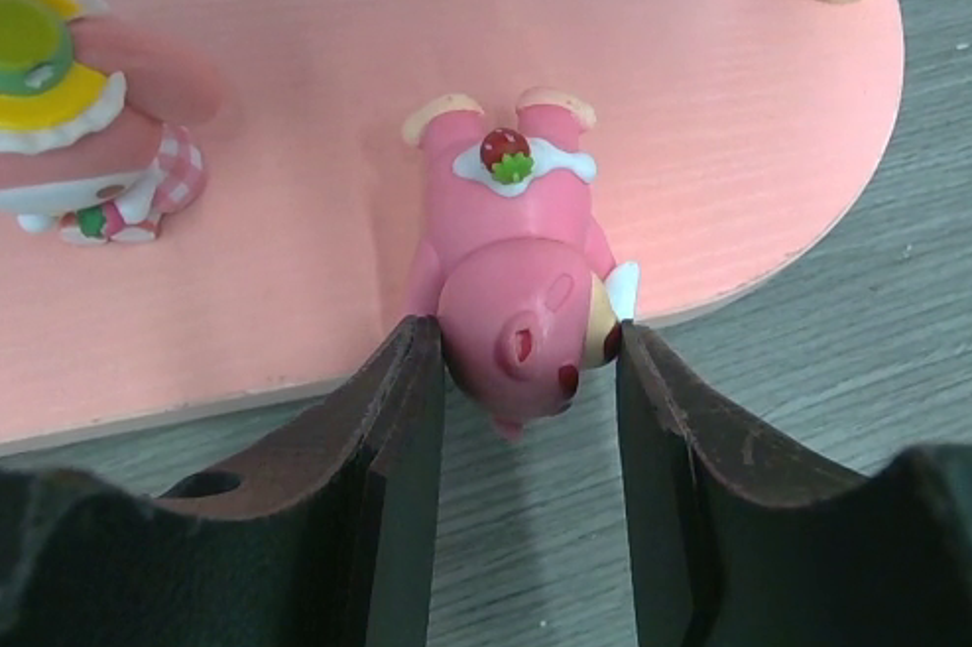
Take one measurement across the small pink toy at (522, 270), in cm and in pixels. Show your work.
Actual size ≈ 6.6 cm
Opposite edges: (519, 103), (526, 422)
Size in the image = √((526 - 519)² + (422 - 103)²) = 319 px
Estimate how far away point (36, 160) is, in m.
0.123
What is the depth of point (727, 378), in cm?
19.9
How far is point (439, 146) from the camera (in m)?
0.156
